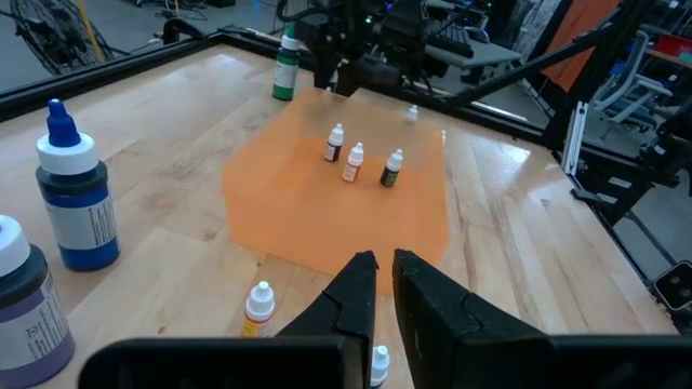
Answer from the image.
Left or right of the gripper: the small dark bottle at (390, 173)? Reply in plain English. Pretty sure it's right.
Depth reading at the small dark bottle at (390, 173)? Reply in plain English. Estimated at 42.9 cm.
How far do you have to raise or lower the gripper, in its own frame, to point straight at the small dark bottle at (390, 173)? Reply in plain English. The gripper should go 6.2 cm down.
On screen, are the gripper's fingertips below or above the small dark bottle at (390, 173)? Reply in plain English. In the picture, the gripper's fingertips are below the small dark bottle at (390, 173).
